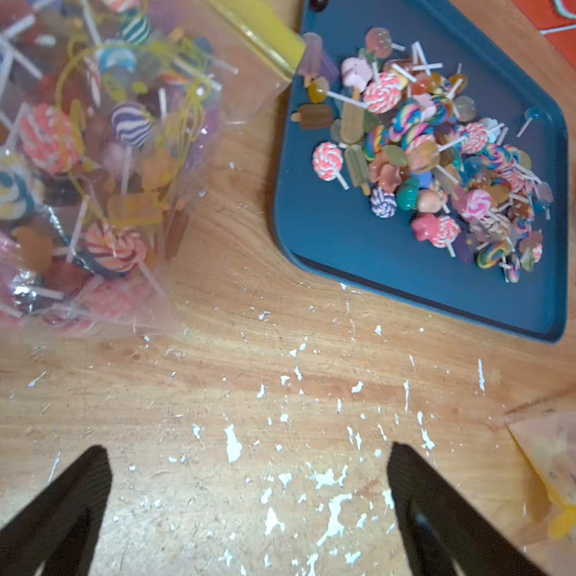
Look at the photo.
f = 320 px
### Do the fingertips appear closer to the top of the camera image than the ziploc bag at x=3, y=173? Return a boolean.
False

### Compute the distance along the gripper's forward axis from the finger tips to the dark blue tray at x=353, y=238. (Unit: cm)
16.7

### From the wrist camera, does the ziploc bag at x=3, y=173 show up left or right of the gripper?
left

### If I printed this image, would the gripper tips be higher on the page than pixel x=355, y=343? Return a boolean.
False

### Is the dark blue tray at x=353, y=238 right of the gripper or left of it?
right

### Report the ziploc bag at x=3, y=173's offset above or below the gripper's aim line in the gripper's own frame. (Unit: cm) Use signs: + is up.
6.5

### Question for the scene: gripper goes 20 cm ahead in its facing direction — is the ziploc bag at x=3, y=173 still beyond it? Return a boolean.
False

